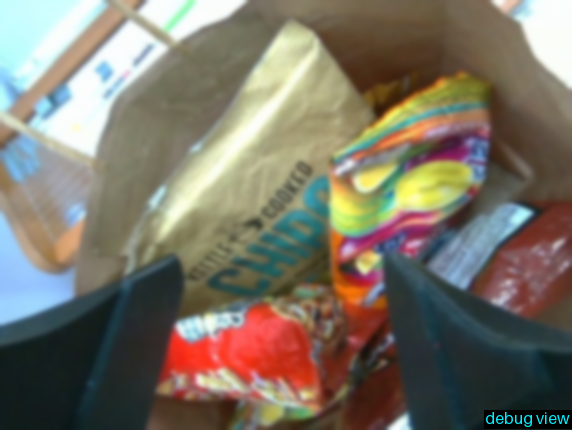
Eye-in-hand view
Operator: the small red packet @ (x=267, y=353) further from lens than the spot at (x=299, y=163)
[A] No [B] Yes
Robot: A
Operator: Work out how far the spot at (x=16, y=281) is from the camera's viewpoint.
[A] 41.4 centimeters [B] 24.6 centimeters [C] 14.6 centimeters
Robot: A
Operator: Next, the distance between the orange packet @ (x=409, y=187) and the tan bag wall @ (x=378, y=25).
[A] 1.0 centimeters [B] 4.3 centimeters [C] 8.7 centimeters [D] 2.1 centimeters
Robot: C
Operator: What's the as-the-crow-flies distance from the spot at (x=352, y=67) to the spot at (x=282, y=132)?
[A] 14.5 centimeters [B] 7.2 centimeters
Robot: B
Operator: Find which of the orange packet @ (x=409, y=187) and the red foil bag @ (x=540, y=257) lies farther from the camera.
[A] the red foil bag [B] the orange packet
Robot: B
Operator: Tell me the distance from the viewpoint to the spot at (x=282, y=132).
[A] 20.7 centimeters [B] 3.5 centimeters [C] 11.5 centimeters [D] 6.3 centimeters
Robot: A
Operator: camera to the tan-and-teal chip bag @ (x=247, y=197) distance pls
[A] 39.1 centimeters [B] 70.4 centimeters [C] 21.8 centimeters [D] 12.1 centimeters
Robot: C
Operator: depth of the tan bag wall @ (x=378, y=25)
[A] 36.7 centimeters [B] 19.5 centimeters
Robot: B
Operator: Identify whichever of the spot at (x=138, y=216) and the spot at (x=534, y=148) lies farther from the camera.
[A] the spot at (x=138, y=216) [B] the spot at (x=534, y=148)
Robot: B
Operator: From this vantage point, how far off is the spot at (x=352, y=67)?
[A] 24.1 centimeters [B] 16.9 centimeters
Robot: A
